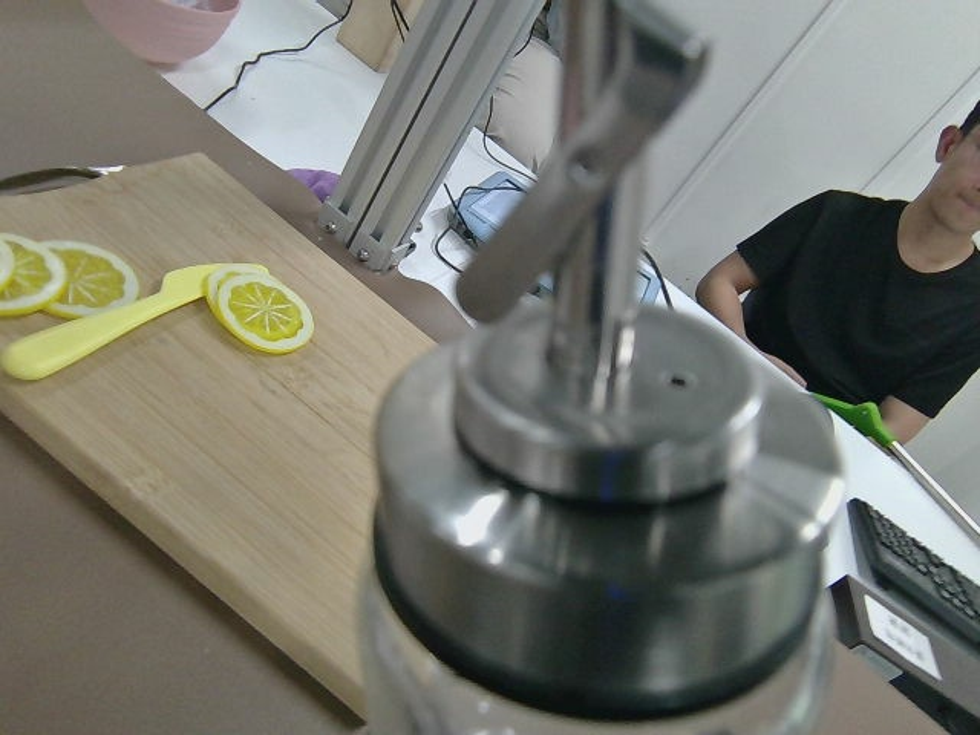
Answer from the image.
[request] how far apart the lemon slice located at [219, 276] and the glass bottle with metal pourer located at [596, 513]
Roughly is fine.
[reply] 34 cm
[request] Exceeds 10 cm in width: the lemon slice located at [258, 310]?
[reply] No
